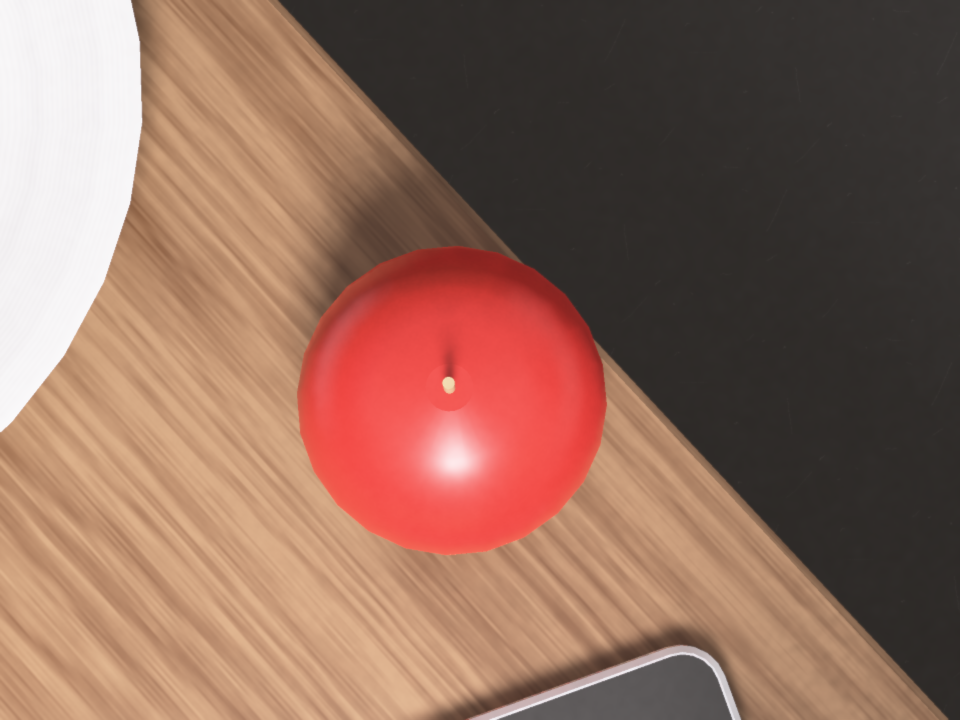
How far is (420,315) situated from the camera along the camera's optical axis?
0.41 meters

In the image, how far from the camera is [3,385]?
447 mm

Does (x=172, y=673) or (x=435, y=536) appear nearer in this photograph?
(x=435, y=536)

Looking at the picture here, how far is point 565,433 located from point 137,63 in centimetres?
13.9

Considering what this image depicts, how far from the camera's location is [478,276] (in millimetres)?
415

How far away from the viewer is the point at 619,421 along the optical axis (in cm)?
46.7

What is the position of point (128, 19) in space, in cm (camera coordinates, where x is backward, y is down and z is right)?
(-45.4, -8.1, -8.4)

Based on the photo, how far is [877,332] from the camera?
138.0 centimetres

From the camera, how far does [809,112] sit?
55.04 inches

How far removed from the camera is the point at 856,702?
0.46m

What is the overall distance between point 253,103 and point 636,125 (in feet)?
3.10

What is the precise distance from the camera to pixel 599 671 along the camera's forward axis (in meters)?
0.46

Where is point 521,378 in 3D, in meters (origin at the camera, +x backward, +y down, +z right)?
(-0.405, 0.004, 0.009)

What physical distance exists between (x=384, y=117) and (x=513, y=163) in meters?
0.92

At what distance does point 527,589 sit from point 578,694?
0.03 metres

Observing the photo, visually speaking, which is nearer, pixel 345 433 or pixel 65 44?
pixel 345 433

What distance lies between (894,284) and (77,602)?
1011mm

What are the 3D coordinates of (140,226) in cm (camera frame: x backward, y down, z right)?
(-47.2, -3.3, -8.4)

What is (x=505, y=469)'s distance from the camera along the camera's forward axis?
1.331 ft

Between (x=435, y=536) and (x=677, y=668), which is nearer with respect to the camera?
(x=435, y=536)

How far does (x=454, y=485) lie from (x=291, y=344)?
8.2 cm
